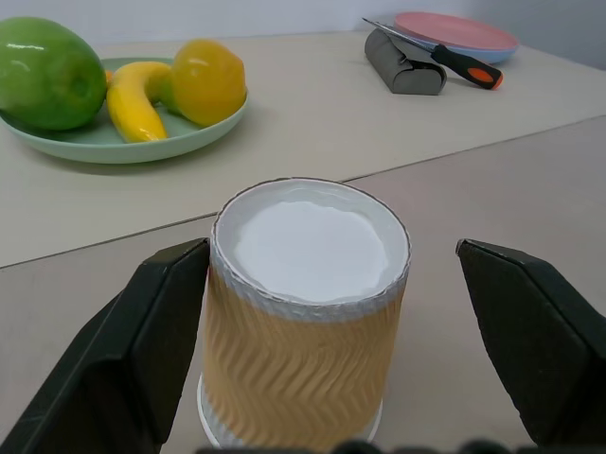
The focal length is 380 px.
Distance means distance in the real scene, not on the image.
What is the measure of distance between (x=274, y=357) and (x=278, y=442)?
32mm

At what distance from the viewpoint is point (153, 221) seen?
22.4 cm

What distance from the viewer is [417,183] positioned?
0.287m

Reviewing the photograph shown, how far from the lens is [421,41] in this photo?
0.549m

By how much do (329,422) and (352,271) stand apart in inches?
1.73

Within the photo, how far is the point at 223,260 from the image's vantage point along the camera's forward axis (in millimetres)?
91

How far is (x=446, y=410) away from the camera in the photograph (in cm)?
14.9

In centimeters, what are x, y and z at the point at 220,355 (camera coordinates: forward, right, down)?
(10.1, -2.3, 3.5)

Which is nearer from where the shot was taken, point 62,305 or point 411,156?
point 62,305

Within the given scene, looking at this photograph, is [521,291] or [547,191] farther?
[547,191]

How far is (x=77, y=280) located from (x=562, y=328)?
0.654 ft

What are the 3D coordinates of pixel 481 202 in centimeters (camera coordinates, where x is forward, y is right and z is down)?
(27.5, 12.9, -1.7)

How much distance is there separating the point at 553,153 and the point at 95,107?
404 mm

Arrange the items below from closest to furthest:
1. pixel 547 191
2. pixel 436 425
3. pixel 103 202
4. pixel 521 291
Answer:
pixel 521 291
pixel 436 425
pixel 103 202
pixel 547 191

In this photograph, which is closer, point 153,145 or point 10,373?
point 10,373

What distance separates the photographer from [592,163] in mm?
348

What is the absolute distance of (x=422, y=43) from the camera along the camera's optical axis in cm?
53.9

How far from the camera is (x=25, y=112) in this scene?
255 millimetres

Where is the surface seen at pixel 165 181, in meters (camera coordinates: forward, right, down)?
(0.258, -0.097, -0.031)

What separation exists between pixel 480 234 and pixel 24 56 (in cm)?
32.1

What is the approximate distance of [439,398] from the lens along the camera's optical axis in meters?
0.153

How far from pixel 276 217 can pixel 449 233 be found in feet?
0.548

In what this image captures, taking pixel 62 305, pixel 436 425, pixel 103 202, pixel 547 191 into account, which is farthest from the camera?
pixel 547 191
